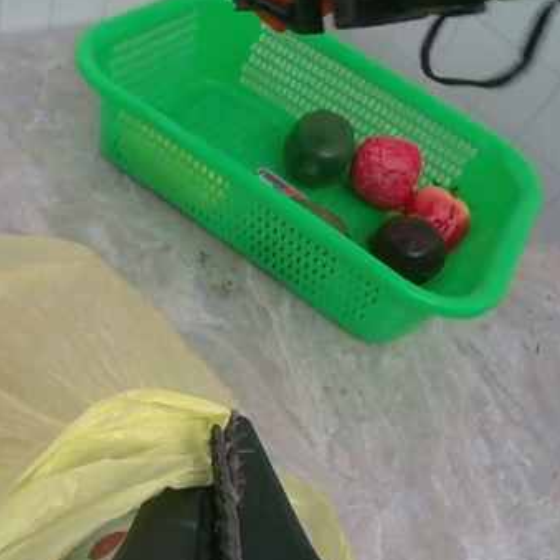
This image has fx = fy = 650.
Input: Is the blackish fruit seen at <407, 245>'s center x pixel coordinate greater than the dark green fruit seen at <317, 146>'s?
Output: yes
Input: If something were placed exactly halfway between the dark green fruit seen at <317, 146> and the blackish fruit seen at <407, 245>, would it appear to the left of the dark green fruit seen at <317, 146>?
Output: no
